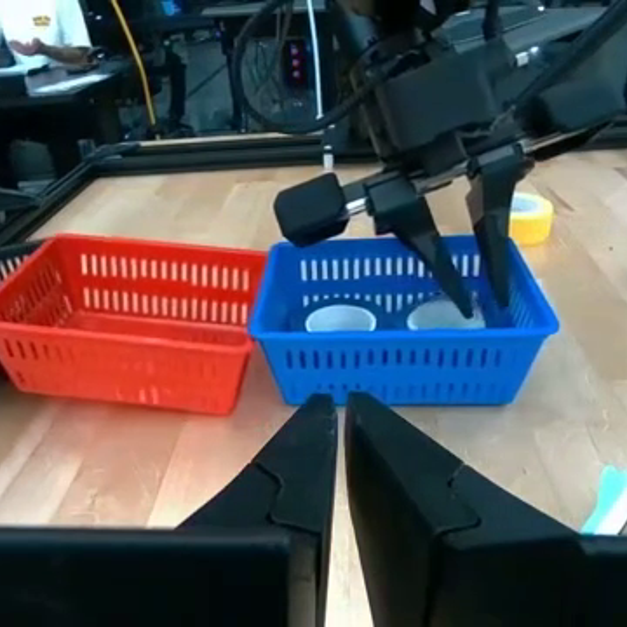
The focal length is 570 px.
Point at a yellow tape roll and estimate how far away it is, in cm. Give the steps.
Location: (532, 209)
Opposite edges: (532, 195), (532, 244)
Apparent size = 244 - 195 = 49 px
Real size ~ 4.2 cm
Distance = focal length * real size / apparent size = 570 * 4.2 / 49 = 48.9 cm
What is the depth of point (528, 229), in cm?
46.7
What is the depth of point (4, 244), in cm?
56.6
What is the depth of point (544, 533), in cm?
5.6
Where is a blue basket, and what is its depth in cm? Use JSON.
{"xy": [446, 366], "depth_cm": 29.1}
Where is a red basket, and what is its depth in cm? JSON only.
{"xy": [72, 305], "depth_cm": 39.8}
